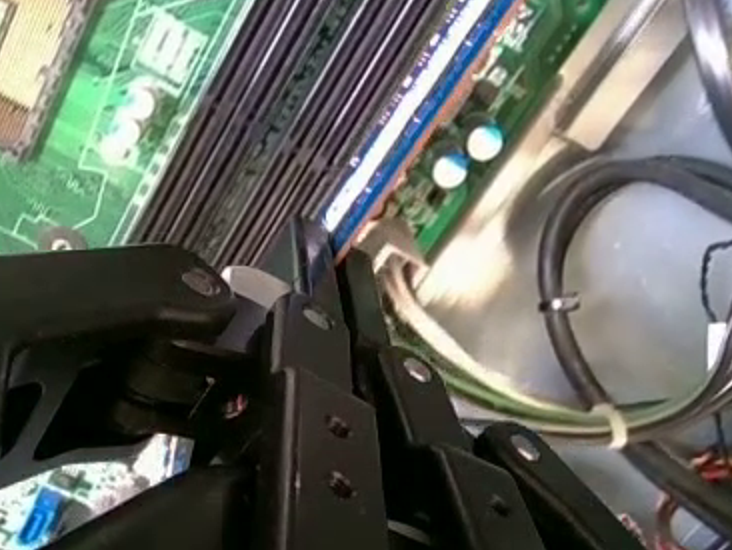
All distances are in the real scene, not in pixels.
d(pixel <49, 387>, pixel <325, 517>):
3.7 cm
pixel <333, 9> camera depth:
17.2 cm
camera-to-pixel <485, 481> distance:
9.7 cm
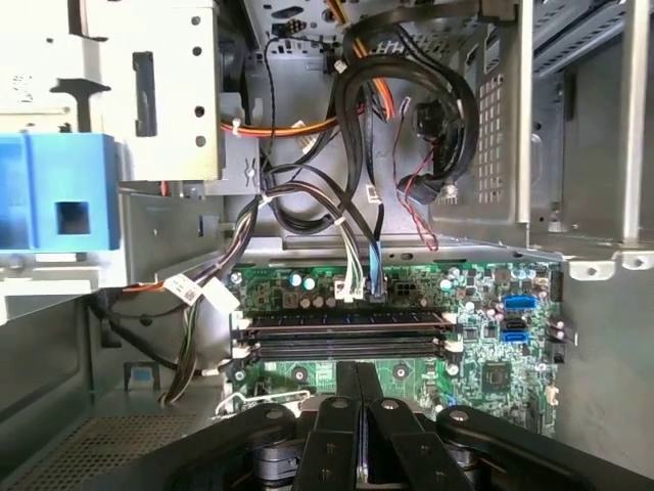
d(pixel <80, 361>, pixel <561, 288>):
36.4 cm
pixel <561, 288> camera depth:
29.6 cm
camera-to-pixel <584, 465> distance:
8.2 cm
